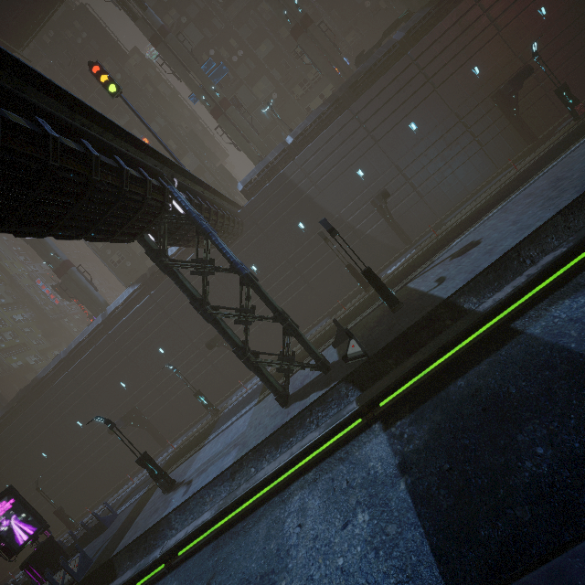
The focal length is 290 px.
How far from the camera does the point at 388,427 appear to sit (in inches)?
364

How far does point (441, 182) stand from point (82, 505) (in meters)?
47.9

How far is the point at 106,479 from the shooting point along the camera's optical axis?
30.7m

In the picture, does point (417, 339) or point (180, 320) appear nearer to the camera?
point (417, 339)

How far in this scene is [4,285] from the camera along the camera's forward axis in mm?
58906

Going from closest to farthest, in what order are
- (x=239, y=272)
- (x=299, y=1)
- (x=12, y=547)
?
(x=239, y=272)
(x=12, y=547)
(x=299, y=1)

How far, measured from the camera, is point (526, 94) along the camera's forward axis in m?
23.0

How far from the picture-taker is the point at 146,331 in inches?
1102

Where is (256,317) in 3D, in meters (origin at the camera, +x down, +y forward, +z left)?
(1.16, 13.49, 1.67)

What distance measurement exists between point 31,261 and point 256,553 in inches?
3358

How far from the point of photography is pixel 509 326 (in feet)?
29.9

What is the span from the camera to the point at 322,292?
26438 mm

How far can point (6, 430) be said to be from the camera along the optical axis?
3059 cm

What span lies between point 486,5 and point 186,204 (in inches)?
1116

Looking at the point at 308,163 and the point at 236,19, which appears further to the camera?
the point at 236,19

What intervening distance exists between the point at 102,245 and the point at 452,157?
4023 centimetres

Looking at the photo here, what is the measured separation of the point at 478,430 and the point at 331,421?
4.90 m

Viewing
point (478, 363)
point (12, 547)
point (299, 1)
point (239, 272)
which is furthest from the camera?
point (299, 1)

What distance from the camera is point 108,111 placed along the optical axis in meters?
35.2

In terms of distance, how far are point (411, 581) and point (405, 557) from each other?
430mm

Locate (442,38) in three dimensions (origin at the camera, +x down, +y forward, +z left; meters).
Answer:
(-19.93, 22.98, -11.82)

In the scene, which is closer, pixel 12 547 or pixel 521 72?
pixel 12 547

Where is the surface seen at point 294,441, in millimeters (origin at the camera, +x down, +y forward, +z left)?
(6123, 11984, -94)
